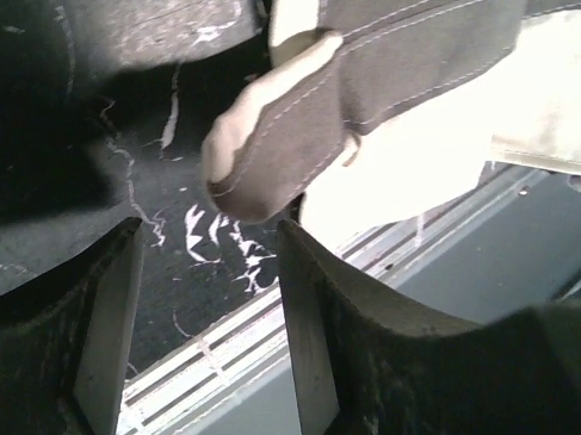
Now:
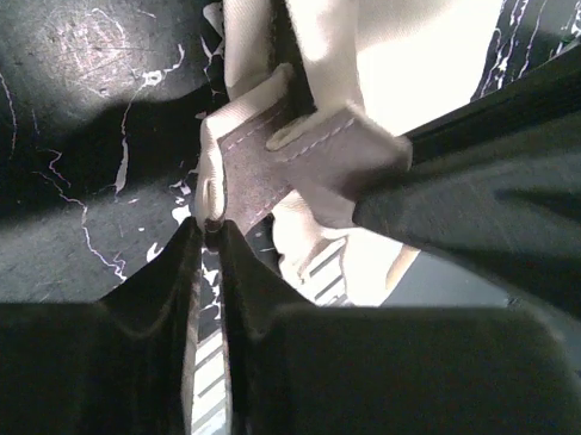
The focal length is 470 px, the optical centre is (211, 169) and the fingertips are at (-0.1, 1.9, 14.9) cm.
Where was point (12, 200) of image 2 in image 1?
[63, 145]
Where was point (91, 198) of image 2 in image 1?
[138, 151]
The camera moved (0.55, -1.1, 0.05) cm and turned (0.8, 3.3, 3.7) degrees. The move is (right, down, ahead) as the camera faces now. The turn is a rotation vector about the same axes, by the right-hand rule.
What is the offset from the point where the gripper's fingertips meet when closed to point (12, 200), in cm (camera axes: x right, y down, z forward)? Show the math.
Same point in image 1: (63, 145)
Lens distortion: small
Without the rotation = (63, 145) rotated by (-0.8, -3.3, -3.7) degrees = (32, 162)
Disparity in y = 162 − 200 = -38 px
Pixels from centre = 162 − 169 = -7 px
Depth = (focal length × move down − pixels from centre × move ahead) ÷ disparity = (470 × (-1.1) − (-7) × 0.05) ÷ (-38) = (-517 − (-0.35)) ÷ (-38) = -516.65 ÷ (-38) = 13.6 cm
Right of the camera = (x − centre x) × depth ÷ focal length = (12 − 211) × 13.6 ÷ 470 = -5.8 cm
Down from the camera = (y − centre y) × depth ÷ focal length = (200 − 169) × 13.6 ÷ 470 = 0.9 cm
From the fingertips = (right, down, depth) − fingertips = (-5.8, 0.9, 13.6) − (-0.1, 1.9, 14.9) = (-5.7, -1.0, -1.3) cm
Would closing now pinch that exact spot? no
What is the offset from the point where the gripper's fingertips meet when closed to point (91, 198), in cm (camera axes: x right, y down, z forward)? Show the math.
Same point in image 1: (138, 151)
Lens distortion: small
Without the rotation = (138, 151) rotated by (-0.8, -3.3, -3.7) degrees = (109, 163)
Disparity in y = 163 − 198 = -35 px
Pixels from centre = 163 − 169 = -6 px
Depth = (focal length × move down − pixels from centre × move ahead) ÷ disparity = (470 × (-1.1) − (-6) × 0.05) ÷ (-35) = (-517 − (-0.3)) ÷ (-35) = -516.7 ÷ (-35) = 14.8 cm
Right of the camera = (x − centre x) × depth ÷ focal length = (91 − 211) × 14.8 ÷ 470 = -3.8 cm
Down from the camera = (y − centre y) × depth ÷ focal length = (198 − 169) × 14.8 ÷ 470 = 0.9 cm
From the fingertips = (right, down, depth) − fingertips = (-3.8, 0.9, 14.8) − (-0.1, 1.9, 14.9) = (-3.7, -1.0, -0.1) cm
Would closing now pinch that exact spot? maybe
